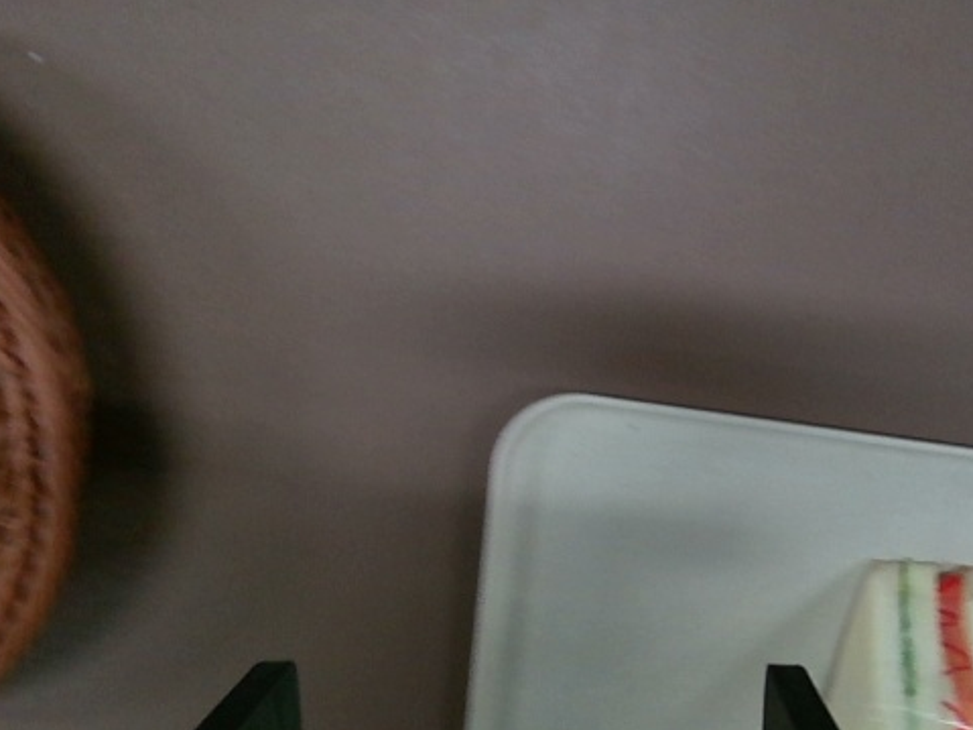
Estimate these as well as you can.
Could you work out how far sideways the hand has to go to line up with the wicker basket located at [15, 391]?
left by 17.9 cm
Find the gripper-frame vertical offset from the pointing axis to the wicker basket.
up by 4.6 cm
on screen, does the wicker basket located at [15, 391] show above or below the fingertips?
above
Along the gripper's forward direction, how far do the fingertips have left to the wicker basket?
about 10.4 cm
